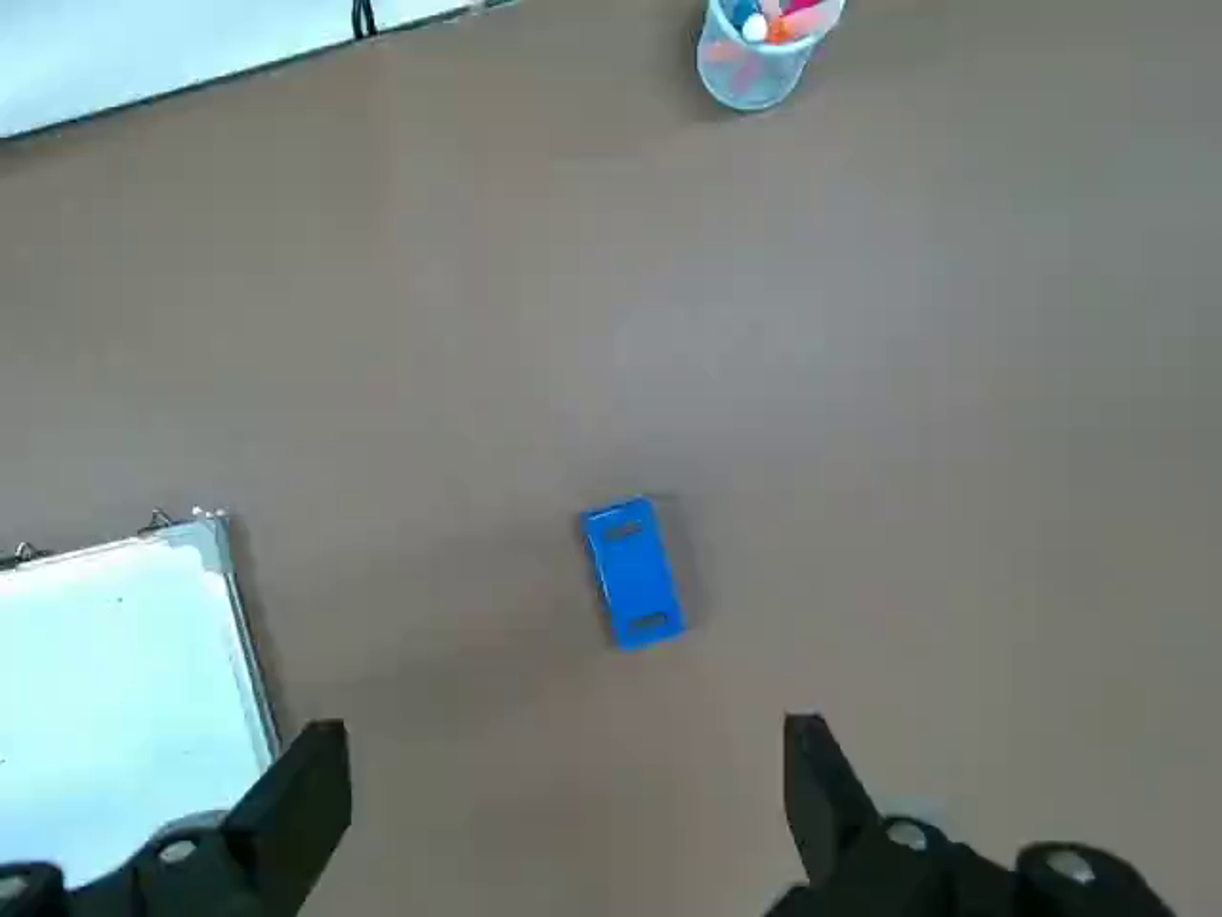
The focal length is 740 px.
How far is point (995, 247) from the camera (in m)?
0.565
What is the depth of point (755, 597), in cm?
58.8
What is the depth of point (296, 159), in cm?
58.0
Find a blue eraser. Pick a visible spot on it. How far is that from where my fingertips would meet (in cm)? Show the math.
Where the fingertips would meet: pixel (573, 721), depth ~ 15.6 cm
Blue eraser: pixel (621, 533), depth ~ 55.5 cm
Forward = object depth - fingertip depth = 55.5 - 15.6 = 39.9 cm
Right of the fingertips ~ 1.5 cm
Down from the fingertips ~ -0.1 cm
Total distance = sqrt(forward**2 + right**2 + down**2) = sqrt(39.9**2 + 1.5**2 + (-0.1)**2) = 39.9 cm
